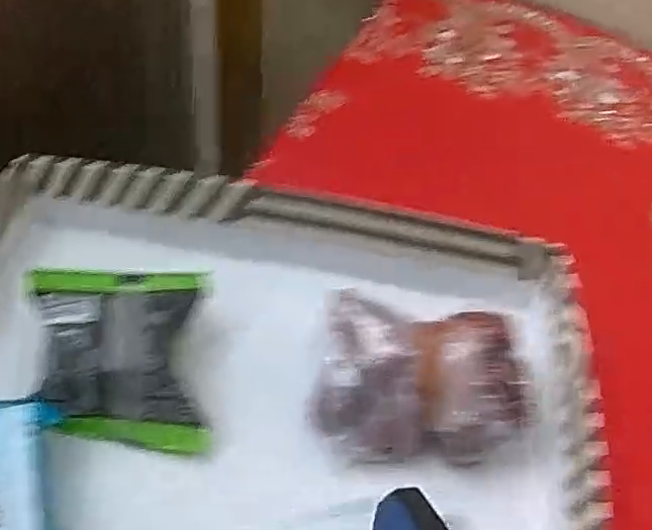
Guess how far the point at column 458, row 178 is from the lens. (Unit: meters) 0.325 meters
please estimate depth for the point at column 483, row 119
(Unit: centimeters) 37.7 centimeters
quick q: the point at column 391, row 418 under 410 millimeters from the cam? yes
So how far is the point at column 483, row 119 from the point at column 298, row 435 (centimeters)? 25.6 centimeters
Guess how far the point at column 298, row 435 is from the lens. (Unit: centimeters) 19.9 centimeters
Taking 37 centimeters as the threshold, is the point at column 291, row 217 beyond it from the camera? no
